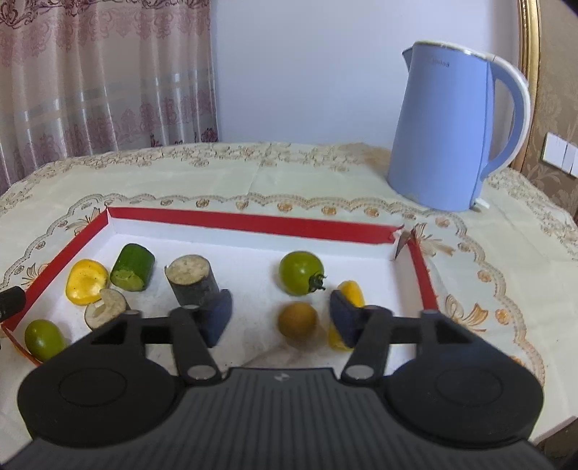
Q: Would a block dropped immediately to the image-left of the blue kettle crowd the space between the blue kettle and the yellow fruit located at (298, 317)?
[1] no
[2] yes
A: 2
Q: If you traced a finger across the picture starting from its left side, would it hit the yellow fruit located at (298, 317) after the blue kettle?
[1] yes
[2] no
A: 2
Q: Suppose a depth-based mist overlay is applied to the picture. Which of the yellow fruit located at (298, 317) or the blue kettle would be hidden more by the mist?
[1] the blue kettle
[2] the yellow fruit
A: 1
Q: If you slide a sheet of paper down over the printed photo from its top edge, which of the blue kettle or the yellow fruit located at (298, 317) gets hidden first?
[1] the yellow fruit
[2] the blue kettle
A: 2
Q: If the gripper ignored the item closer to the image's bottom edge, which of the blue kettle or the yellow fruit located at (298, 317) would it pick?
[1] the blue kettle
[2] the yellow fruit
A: 1
